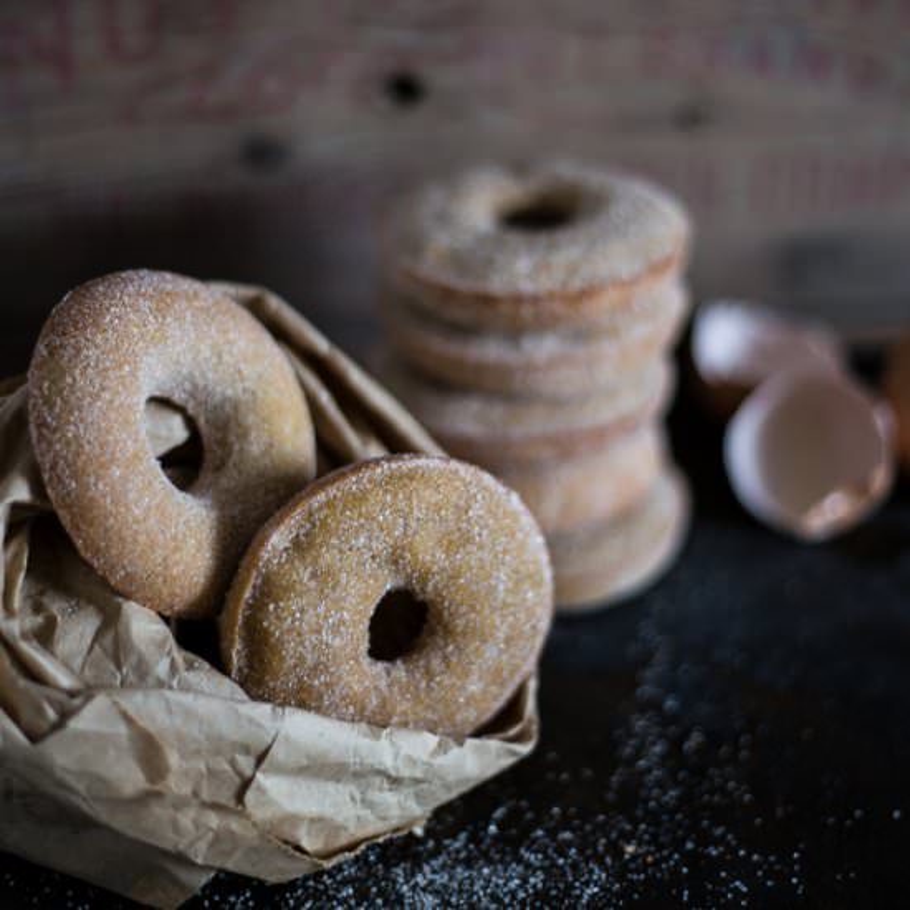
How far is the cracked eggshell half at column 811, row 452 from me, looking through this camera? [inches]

Somewhere near 21.0 inches.

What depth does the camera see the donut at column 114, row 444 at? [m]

0.375 meters from the camera.

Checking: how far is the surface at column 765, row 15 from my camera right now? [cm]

Roughly 55.6 centimeters.

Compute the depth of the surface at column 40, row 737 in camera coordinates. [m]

0.361 meters, roughly.

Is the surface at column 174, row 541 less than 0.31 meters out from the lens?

No.

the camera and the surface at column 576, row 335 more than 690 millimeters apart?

No.

